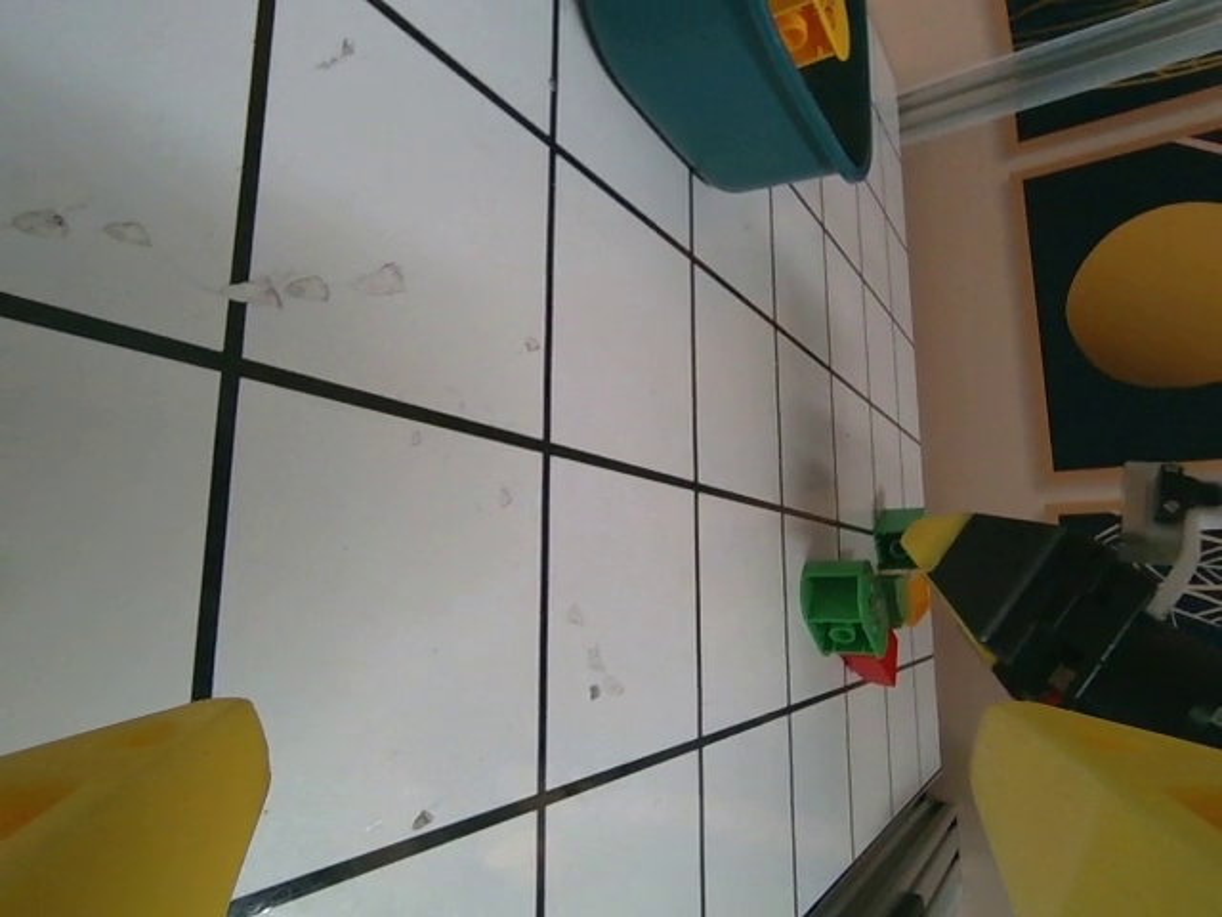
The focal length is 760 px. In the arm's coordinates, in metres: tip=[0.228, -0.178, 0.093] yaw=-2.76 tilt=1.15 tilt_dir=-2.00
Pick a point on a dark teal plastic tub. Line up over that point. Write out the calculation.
Dark teal plastic tub: at (707, 67)
Spot straight below the gripper: (223, 701)
Error right in the picture ≈ 0.123 m
Error up in the picture ≈ 0.202 m
Picture right, in the arm's axes = (cos(yaw), sin(yaw)) = (cos(-2.76), sin(-2.76)) = (-0.928, -0.372)
Picture up, in the arm's axes = (-sin(yaw), cos(yaw)) = (0.372, -0.928)
Move = error right * picture right + error up * picture up = 0.123 * (-0.928, -0.372) + 0.202 * (0.372, -0.928) = (-0.039, -0.233) m
Target = tip + move = (0.228, -0.178) + (-0.039, -0.233) = (0.189, -0.411) m
Distance to move = sqrt((-0.039)^2 + (-0.233)^2) = 0.236 m
Lined up already (within 0.02 m)? 0.236 >= 0.02, so no
